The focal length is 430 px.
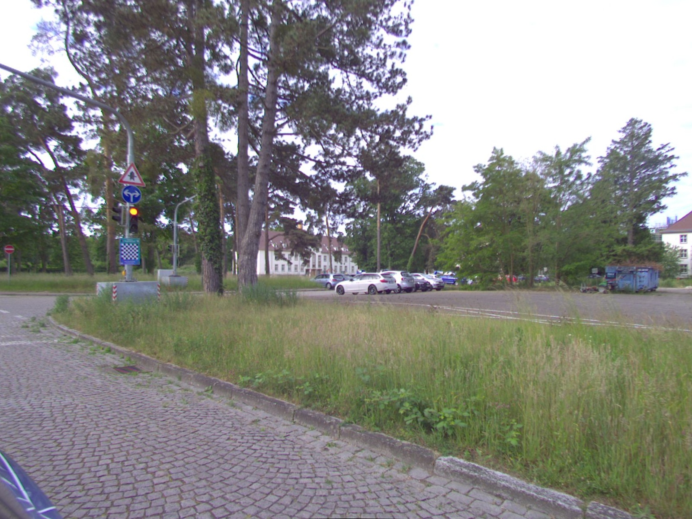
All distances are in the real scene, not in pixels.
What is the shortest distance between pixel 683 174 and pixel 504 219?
208ft

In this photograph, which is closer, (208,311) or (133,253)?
(208,311)

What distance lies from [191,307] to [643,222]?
286 ft

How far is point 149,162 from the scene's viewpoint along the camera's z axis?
20549mm

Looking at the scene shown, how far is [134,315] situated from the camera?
10.2 m

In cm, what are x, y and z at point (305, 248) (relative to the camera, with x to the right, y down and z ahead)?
(-435, -120, 4684)

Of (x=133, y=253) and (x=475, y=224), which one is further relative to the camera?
(x=133, y=253)

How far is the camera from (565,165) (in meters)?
28.5

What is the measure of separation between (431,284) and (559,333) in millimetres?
26808

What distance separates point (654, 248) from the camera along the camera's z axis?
72.6m

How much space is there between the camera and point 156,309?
36.0 feet

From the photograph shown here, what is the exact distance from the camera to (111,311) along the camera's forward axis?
10.7 metres

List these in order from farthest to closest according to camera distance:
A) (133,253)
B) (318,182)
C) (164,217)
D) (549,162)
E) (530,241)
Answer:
1. (164,217)
2. (133,253)
3. (549,162)
4. (530,241)
5. (318,182)

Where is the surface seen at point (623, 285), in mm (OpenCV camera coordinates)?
(18410, 1697, 28345)

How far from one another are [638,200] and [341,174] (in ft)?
246

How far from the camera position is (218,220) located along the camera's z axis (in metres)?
17.0

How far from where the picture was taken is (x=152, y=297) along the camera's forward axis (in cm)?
1284

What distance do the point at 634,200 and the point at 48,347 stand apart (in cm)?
8910

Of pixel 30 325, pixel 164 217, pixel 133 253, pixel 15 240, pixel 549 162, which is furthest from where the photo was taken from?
pixel 164 217

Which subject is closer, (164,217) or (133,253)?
(133,253)

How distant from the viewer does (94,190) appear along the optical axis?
32.4 metres

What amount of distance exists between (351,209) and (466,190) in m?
15.5

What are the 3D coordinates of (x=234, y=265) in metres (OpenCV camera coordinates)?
(-4.26, 0.23, 16.62)
